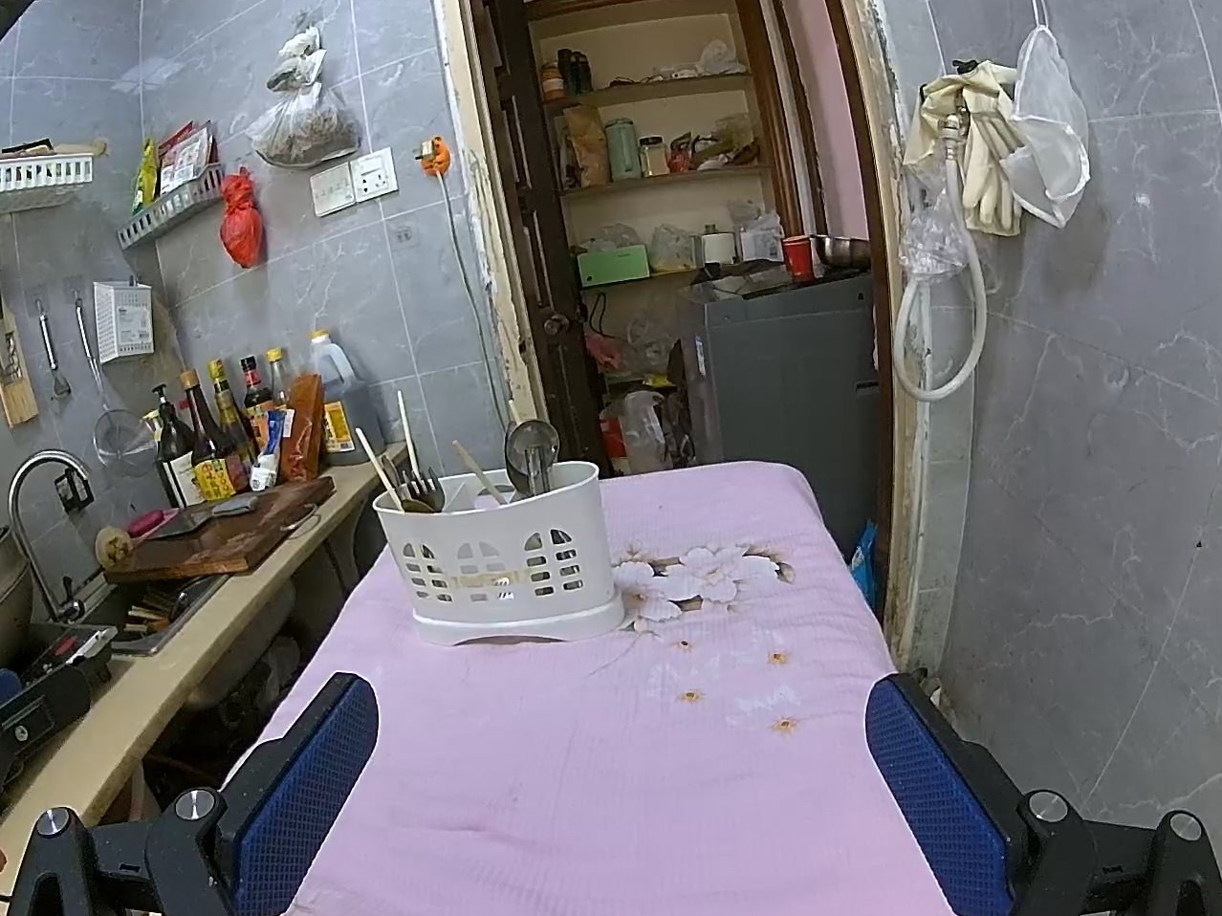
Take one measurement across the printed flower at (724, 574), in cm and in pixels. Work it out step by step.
Physical size ≈ 8.0 cm
Edges: (686, 577), (775, 571)
Size in pixels = √((775 - 686)² + (577 - 571)²) = 89 px
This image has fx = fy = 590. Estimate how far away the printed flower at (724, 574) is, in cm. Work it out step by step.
Distance from the camera = focal length × physical size / size in pixels = 590 × 8.0 / 89 = 53.0 cm
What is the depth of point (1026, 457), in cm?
77.2
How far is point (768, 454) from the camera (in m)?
1.42
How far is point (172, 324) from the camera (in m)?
0.95
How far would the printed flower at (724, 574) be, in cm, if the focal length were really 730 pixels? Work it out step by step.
Distance from the camera = focal length × physical size / size in pixels = 730 × 8.0 / 89 = 65.6 cm
